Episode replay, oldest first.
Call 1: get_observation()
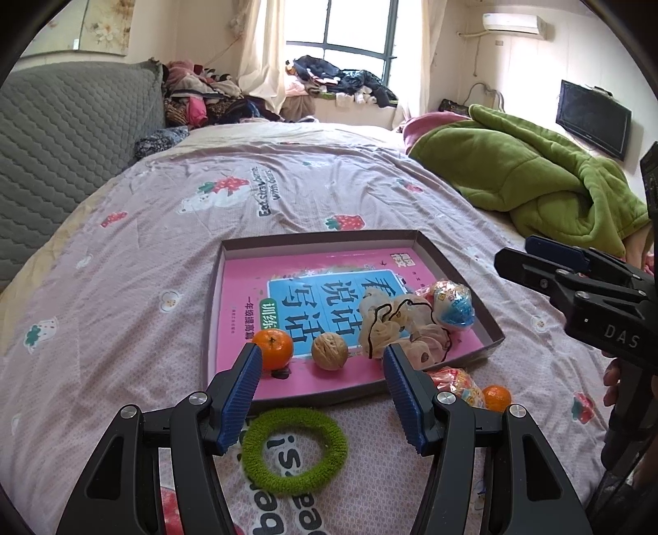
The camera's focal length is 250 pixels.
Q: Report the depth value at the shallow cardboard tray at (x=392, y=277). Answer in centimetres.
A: 33.4 centimetres.
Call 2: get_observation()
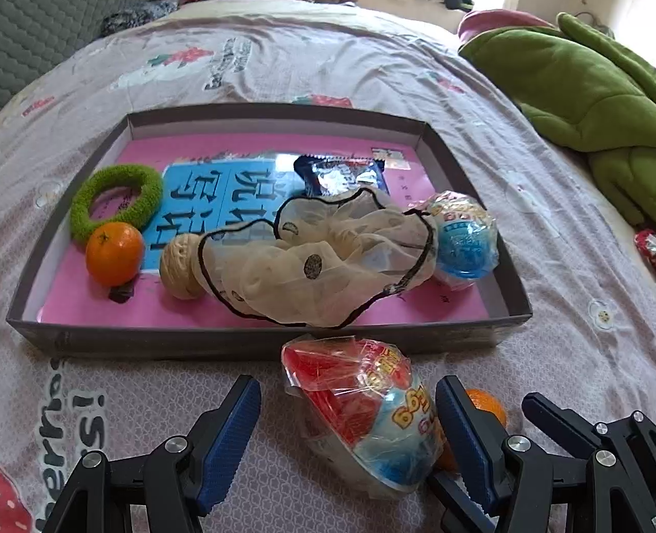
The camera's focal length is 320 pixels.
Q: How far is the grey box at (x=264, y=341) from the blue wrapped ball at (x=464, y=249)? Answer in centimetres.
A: 10.9 centimetres.
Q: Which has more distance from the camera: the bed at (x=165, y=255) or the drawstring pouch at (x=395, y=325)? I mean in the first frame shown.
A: The bed.
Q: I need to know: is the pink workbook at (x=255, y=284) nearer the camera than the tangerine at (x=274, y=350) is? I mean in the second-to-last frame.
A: No.
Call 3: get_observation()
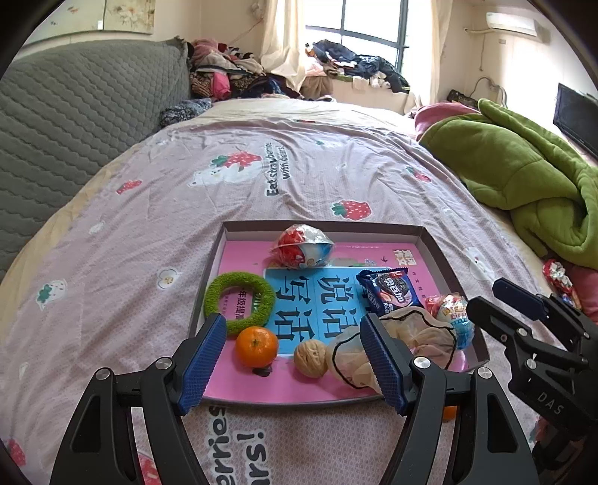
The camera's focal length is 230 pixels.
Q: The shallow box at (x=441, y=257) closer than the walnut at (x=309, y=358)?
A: No.
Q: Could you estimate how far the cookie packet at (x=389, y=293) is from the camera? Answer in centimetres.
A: 23.1 centimetres.
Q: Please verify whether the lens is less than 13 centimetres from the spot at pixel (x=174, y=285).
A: No.
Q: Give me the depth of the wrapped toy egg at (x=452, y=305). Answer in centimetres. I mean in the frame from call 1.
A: 23.8 centimetres.
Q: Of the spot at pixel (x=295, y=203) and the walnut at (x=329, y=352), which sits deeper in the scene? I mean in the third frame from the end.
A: The spot at pixel (x=295, y=203).
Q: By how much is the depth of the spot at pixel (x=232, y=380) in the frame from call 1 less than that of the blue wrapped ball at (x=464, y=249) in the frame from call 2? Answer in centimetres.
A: 6.8 centimetres.
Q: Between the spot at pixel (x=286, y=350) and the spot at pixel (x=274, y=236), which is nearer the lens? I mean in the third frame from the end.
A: The spot at pixel (x=286, y=350).
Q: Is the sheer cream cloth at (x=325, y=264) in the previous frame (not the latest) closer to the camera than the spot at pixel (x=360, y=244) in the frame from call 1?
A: Yes.
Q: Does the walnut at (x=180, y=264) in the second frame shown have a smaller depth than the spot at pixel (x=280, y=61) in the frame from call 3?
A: Yes.
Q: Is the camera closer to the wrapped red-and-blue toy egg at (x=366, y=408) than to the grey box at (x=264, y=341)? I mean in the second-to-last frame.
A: Yes.
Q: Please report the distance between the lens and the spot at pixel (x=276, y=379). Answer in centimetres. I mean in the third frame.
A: 18.9 centimetres.
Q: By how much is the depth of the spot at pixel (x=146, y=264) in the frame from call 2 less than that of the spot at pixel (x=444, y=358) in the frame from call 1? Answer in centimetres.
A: 5.4 centimetres.
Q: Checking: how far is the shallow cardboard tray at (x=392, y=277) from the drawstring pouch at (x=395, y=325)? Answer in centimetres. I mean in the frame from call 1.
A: 12.8 centimetres.
